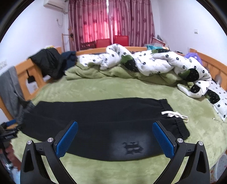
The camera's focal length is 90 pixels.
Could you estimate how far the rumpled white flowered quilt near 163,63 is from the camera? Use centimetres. 56.1
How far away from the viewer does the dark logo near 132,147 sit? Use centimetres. 26.4
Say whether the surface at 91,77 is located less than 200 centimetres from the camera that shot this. Yes
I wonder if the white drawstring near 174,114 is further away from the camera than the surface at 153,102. No
